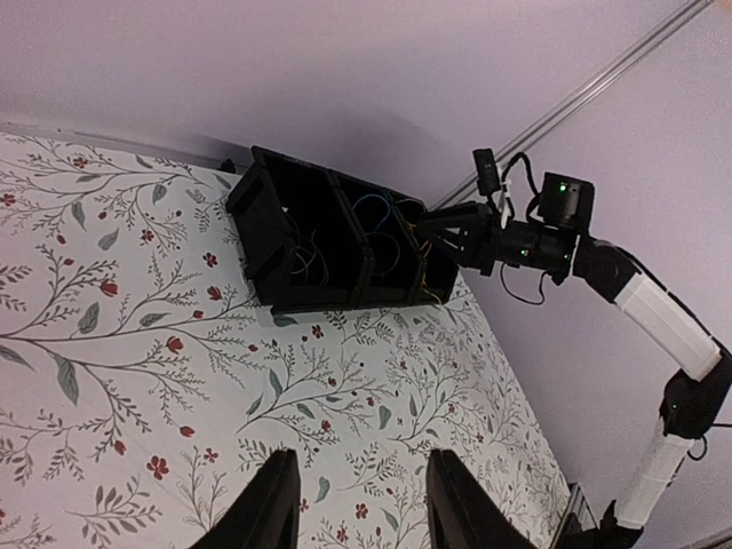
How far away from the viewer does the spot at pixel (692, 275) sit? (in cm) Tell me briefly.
Depth: 58.3 centimeters.

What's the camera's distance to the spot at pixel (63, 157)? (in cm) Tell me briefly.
Around 29.9 centimeters.

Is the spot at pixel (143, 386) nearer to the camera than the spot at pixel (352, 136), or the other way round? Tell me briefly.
It looks like the spot at pixel (143, 386) is nearer.

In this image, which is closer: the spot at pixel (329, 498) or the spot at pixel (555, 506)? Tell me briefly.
The spot at pixel (329, 498), I think.

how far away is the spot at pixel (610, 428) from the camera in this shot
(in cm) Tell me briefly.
It's 67.0 centimeters away.

